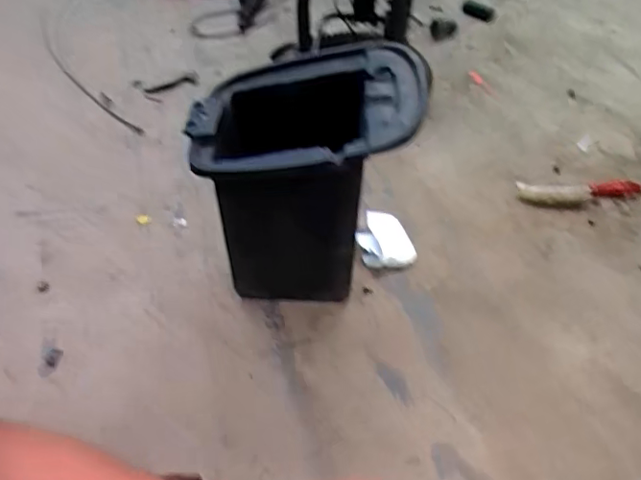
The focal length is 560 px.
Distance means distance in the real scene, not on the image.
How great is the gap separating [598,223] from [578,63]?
47.7 cm

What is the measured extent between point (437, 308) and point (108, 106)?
738 millimetres

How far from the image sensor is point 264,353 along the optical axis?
2.671 ft

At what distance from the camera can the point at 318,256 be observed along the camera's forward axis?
76.5 cm

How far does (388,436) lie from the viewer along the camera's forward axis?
28.43 inches

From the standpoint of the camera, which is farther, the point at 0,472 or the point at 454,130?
the point at 454,130

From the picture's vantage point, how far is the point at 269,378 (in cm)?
79.2

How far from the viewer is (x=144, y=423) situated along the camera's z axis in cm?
74.5

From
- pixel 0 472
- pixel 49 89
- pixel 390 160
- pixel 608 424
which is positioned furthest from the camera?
pixel 49 89

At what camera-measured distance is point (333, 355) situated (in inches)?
31.62

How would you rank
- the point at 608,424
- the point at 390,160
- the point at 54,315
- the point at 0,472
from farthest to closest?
the point at 390,160 > the point at 54,315 > the point at 608,424 > the point at 0,472

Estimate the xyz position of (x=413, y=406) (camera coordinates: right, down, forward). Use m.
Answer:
(0.125, 0.225, 0.758)

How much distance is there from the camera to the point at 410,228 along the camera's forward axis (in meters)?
0.936

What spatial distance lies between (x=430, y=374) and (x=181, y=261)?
42.2 centimetres

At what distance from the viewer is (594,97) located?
4.101 feet

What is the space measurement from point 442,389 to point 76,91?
0.908 meters

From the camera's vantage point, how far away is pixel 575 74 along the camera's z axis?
1246mm

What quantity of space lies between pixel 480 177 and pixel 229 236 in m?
0.521

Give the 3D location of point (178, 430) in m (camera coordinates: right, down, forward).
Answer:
(-0.186, 0.250, 0.737)

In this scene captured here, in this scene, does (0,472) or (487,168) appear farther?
(487,168)

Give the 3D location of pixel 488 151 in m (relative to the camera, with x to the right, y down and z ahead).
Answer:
(0.317, -0.167, 1.059)

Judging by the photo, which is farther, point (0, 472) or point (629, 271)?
point (629, 271)

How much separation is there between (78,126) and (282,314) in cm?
58.0
